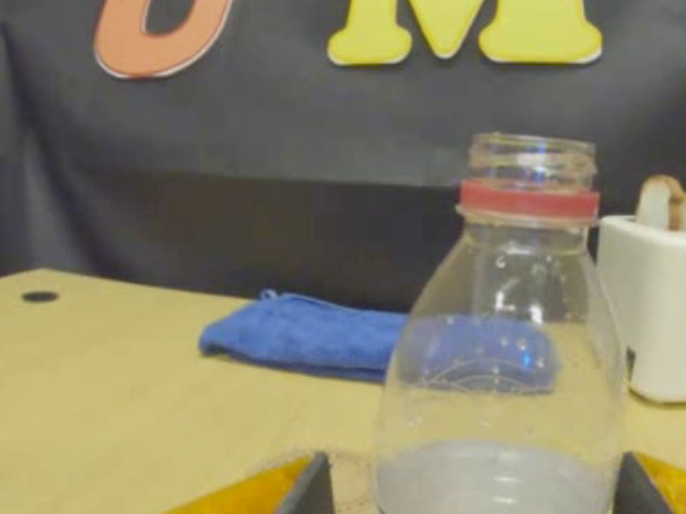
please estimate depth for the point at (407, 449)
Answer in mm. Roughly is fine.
122
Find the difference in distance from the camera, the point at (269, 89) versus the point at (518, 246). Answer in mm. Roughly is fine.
657
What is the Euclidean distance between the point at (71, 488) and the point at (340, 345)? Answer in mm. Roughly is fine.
283
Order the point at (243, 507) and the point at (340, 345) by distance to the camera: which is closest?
point at (243, 507)
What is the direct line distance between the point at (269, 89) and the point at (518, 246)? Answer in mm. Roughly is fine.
723
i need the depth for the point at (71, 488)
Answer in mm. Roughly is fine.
309
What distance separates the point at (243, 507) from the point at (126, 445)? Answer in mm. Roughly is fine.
295
